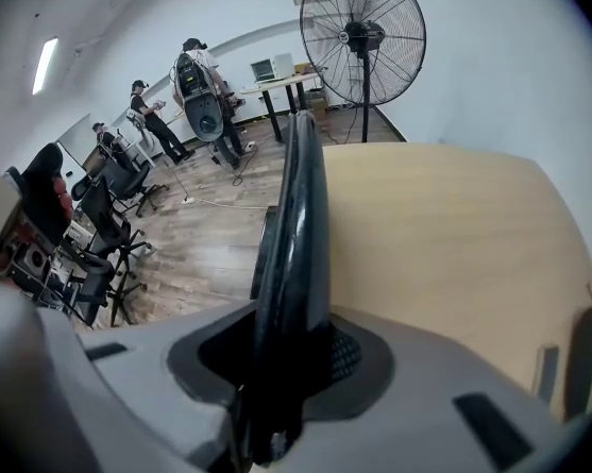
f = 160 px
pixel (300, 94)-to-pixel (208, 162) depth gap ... 2.2 ft
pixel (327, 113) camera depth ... 7.3 ft
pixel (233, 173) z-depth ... 5.9 ft
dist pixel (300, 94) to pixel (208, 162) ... 5.4 ft
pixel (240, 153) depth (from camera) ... 6.3 ft
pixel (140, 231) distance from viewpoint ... 5.2 ft
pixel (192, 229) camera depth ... 4.8 ft
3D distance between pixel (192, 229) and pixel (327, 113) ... 8.7 ft
